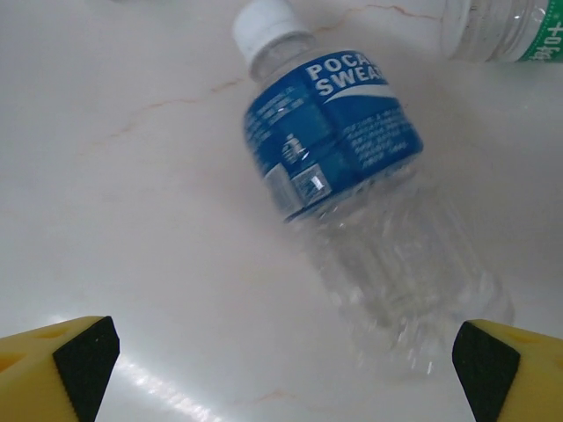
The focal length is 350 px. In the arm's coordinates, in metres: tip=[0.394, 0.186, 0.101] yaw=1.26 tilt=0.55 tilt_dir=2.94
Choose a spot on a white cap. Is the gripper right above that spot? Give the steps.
White cap: pixel (266, 21)
Spot straight below the gripper: (294, 290)
Error right in the picture: about -0.010 m
Error up in the picture: about 0.113 m
Picture right, in the arm's axes = (cos(yaw), sin(yaw)) = (cos(1.26), sin(1.26)) = (0.306, 0.952)
Picture up, in the arm's axes = (-sin(yaw), cos(yaw)) = (-0.952, 0.306)
Move = error right * picture right + error up * picture up = -0.010 * (0.306, 0.952) + 0.113 * (-0.952, 0.306) = (-0.111, 0.025) m
Target = tip + move = (0.394, 0.186) + (-0.111, 0.025) = (0.283, 0.211) m
Length of the move = sqrt((-0.111)^2 + 0.025^2) = 0.114 m
Lined up (within 0.02 m)? 0.114 >= 0.02, so no
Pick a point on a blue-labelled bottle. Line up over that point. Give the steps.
Blue-labelled bottle: pixel (335, 145)
Spot straight below the gripper: (294, 290)
Error right in the picture: about 0.015 m
Error up in the picture: about 0.057 m
Picture right, in the arm's axes = (cos(yaw), sin(yaw)) = (cos(1.26), sin(1.26)) = (0.306, 0.952)
Picture up, in the arm's axes = (-sin(yaw), cos(yaw)) = (-0.952, 0.306)
Move = error right * picture right + error up * picture up = 0.015 * (0.306, 0.952) + 0.057 * (-0.952, 0.306) = (-0.050, 0.032) m
Target = tip + move = (0.394, 0.186) + (-0.050, 0.032) = (0.344, 0.218) m
Length of the move = sqrt((-0.050)^2 + 0.032^2) = 0.059 m
Lined up to begin with (within 0.02 m)? 0.059 >= 0.02, so no
